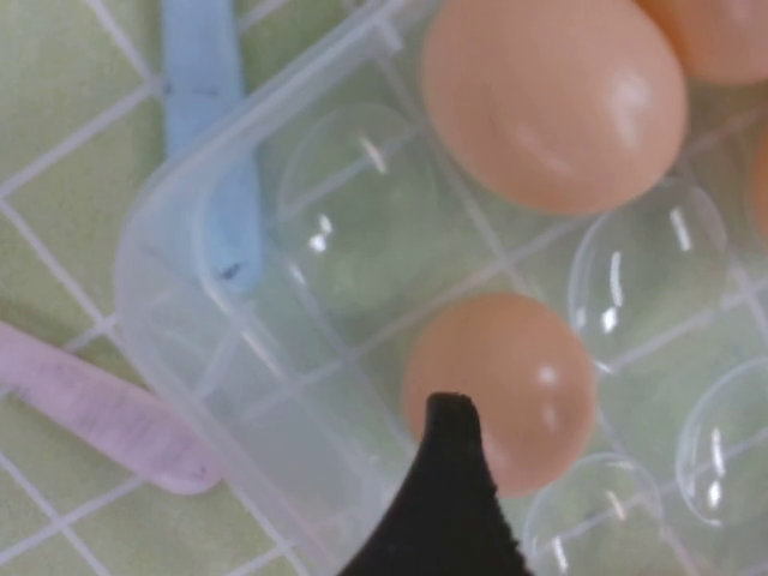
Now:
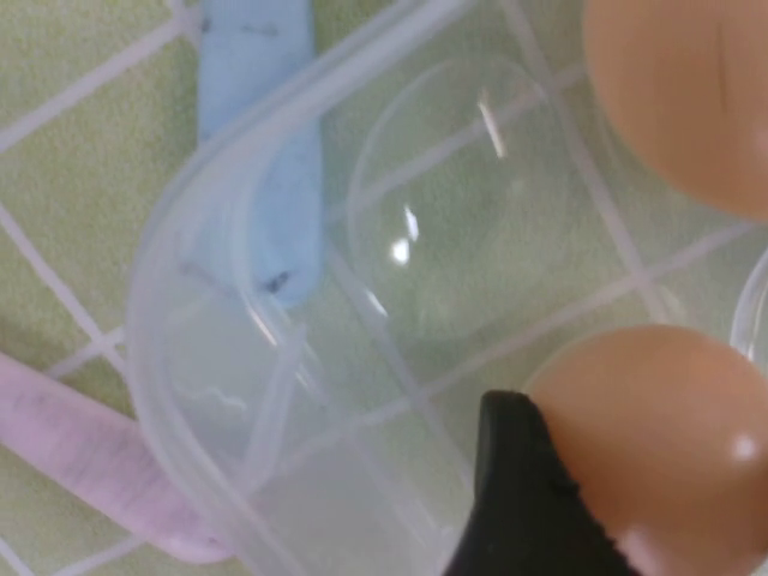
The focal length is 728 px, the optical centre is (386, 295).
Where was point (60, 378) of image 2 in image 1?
[73, 352]
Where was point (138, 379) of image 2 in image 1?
[131, 352]
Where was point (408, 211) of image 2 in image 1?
[324, 219]
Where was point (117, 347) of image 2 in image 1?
[114, 327]
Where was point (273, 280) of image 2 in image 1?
[228, 270]
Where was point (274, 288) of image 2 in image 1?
[229, 276]
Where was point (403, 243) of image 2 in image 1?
[323, 243]
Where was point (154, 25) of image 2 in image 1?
[131, 88]
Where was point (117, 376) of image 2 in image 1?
[115, 350]
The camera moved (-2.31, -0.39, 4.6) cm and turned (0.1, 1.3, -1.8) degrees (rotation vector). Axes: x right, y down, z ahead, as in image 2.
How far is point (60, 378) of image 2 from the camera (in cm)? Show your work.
In image 1: (73, 352)
Lens distortion: small
Corrected for the turn = (73, 352) rotated by (-0.1, -1.3, 1.8) degrees = (52, 344)
Shift in y = 344 - 378 = -34 px
Pixels from centre = 344 - 295 = 49 px
Depth = (focal length × move down - pixels from centre × move ahead) / shift = (728 × (-0.39) - 49 × 4.6) / (-34) = (-283.92 - 225.4) / (-34) = -509.32 / (-34) = 15.0 cm
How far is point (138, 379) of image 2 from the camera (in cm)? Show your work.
In image 1: (131, 352)
Lens distortion: small
Corrected for the turn = (131, 352) rotated by (-0.1, -1.3, 1.8) degrees = (111, 345)
Shift in y = 345 - 379 = -34 px
Pixels from centre = 345 - 295 = 50 px
Depth = (focal length × move down - pixels from centre × move ahead) / shift = (728 × (-0.39) - 50 × 4.6) / (-34) = (-283.92 - 230) / (-34) = -513.92 / (-34) = 15.1 cm
